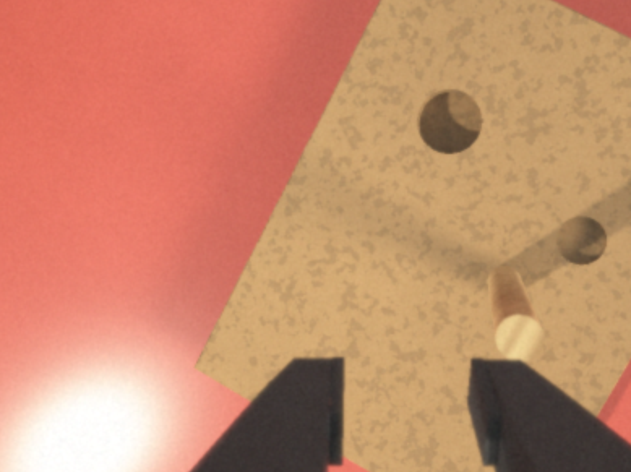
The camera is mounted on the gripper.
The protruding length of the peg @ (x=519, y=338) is 0.054 m.
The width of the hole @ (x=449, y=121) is 0.017 m.
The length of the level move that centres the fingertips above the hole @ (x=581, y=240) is 0.040 m.
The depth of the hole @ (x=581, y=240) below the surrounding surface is 0.004 m.
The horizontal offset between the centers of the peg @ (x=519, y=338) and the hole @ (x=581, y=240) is 0.023 m.
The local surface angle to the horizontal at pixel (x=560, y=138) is 0°.
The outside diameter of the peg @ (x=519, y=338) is 0.009 m.
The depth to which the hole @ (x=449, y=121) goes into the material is 0.009 m.
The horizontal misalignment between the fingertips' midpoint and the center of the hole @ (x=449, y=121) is 0.044 m.
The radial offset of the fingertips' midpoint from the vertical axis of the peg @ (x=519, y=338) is 0.019 m.
